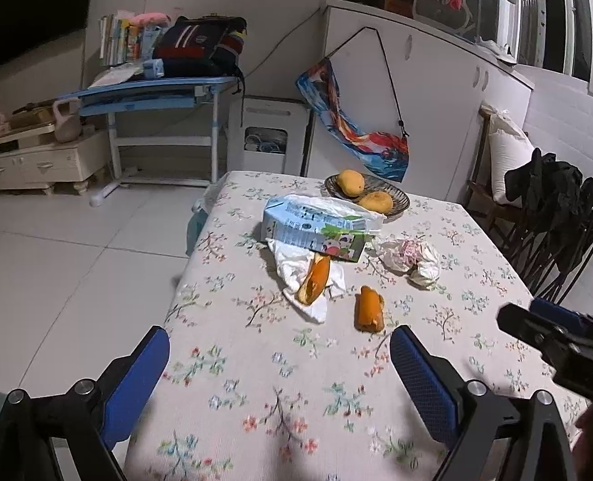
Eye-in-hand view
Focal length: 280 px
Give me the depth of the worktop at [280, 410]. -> 173 mm
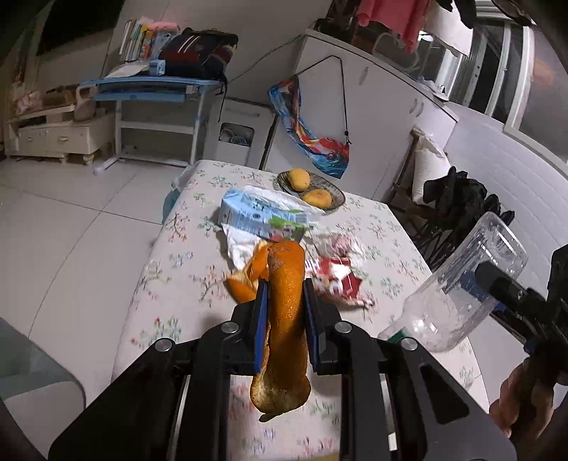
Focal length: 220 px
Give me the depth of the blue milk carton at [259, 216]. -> 291 mm
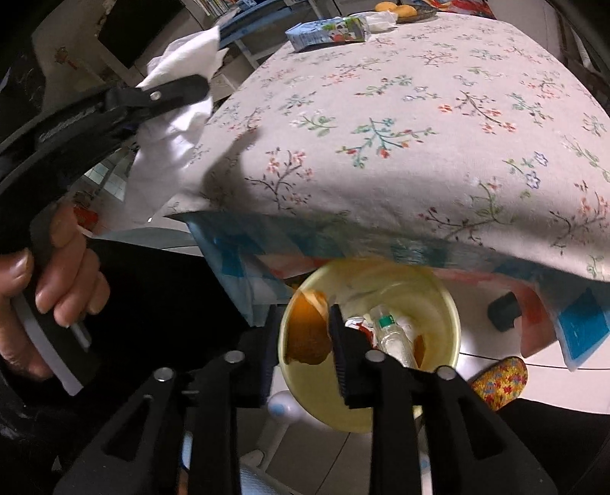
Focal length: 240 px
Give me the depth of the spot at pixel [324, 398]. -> 263 mm
